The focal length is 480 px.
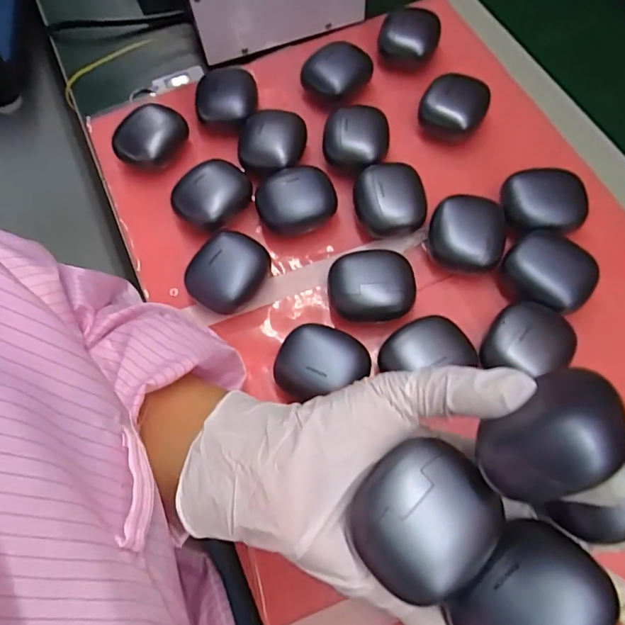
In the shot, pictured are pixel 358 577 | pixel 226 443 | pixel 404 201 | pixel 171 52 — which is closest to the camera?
pixel 358 577

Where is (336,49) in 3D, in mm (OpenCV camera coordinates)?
(20, -216, 396)

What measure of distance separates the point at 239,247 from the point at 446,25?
0.979ft

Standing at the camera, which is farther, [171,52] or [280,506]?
[171,52]

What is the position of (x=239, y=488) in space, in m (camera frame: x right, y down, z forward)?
(-0.031, 0.074, 0.203)

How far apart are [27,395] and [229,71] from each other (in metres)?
0.35

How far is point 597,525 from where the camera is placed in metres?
0.18

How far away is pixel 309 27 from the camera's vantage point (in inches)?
17.33

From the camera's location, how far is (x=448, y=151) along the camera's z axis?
383mm

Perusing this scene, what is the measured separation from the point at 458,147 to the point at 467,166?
0.02 metres

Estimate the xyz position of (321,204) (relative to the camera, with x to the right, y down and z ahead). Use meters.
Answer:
(0.006, -0.078, 0.350)

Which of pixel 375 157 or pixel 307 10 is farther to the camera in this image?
pixel 307 10

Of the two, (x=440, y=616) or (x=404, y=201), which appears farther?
(x=404, y=201)

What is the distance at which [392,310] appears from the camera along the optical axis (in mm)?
315

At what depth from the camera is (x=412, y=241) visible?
355mm

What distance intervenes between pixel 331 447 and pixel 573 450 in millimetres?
86

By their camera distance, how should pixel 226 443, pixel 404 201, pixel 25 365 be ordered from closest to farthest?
pixel 25 365, pixel 226 443, pixel 404 201

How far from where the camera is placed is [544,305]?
1.015ft

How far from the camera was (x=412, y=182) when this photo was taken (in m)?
0.35

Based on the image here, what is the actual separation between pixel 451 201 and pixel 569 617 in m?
0.25

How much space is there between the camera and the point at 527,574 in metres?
0.18

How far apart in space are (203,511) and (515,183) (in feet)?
0.96

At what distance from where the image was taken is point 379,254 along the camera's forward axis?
32.4cm
